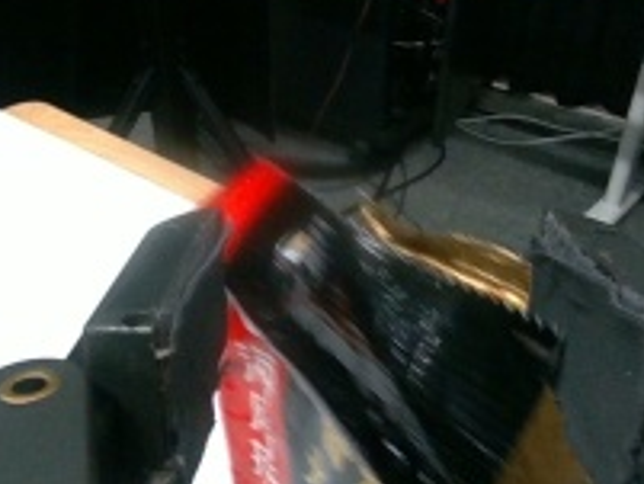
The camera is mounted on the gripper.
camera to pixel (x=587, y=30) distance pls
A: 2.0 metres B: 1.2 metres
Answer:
A
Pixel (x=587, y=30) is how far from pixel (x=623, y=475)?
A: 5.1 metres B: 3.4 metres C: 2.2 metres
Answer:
C
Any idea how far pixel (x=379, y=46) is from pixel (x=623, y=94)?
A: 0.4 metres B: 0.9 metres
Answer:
B
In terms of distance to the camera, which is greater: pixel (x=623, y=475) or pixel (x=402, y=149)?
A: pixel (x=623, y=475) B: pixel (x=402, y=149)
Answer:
B
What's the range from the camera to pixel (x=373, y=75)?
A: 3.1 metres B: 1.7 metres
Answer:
B
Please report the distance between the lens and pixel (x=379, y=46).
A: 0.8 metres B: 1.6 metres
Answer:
B
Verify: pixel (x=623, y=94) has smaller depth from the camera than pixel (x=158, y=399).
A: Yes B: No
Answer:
B
